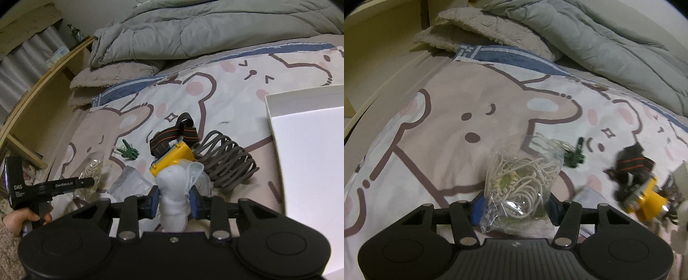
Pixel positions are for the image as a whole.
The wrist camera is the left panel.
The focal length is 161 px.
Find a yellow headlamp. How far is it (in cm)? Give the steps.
Location: (173, 157)
Edge pixels: (150, 167), (191, 149)
Apparent span = √((191 − 150)² + (167 − 149)²) = 45 px
True span ≈ 7.2 cm
Depth = focal length × true span / apparent span = 161 × 7.2 / 45 = 25.8 cm
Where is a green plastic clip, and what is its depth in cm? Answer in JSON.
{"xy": [128, 152], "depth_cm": 35.4}
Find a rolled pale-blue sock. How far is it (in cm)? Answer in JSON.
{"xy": [177, 194], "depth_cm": 12.9}
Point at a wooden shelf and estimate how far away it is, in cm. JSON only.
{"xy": [53, 71], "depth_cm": 57.1}
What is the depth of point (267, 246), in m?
0.044
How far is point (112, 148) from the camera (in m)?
0.423
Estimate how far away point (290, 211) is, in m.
0.155
